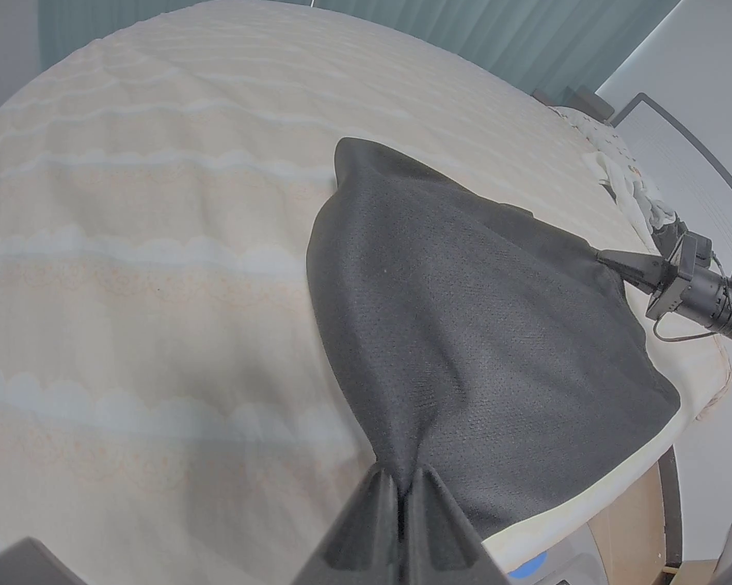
What is the depth value of the surface at (247, 164)? 16.1 cm
Depth estimate for the surface at (555, 130), please. 68.6 cm
does the surface at (266, 217) exceed 7.4 cm in distance from the camera
Yes or no? Yes
The surface at (301, 462) and the surface at (172, 279): which of them is farther from the lens? The surface at (172, 279)
